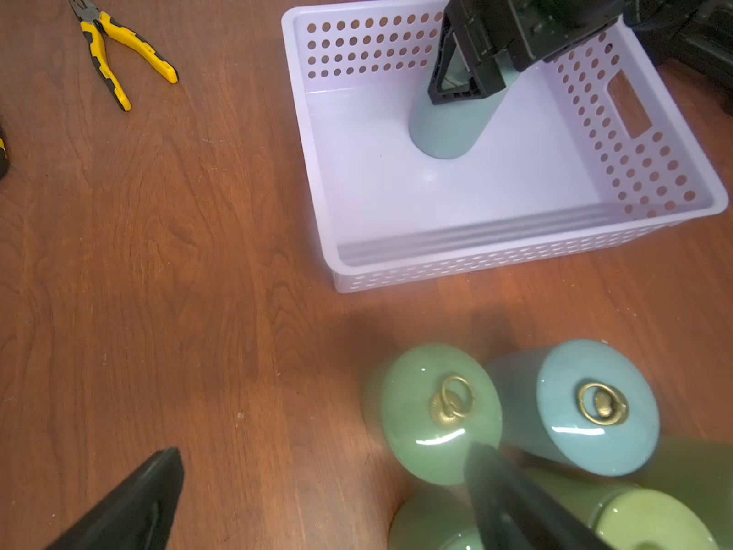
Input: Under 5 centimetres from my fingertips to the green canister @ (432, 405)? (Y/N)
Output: N
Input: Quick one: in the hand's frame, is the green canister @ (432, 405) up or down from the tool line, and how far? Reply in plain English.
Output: For the arm to point straight at the green canister @ (432, 405), its up/down shift in the end effector's frame is 5.9 centimetres down.
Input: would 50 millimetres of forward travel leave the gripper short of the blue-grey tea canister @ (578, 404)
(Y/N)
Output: Y
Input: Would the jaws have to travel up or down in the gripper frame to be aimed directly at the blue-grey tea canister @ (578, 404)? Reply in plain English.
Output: In gripper coordinates, pointing straight at the blue-grey tea canister @ (578, 404) requires the gripper to move down.
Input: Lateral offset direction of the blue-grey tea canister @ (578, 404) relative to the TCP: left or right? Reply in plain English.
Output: With respect to the fingers, the blue-grey tea canister @ (578, 404) is located on the right.
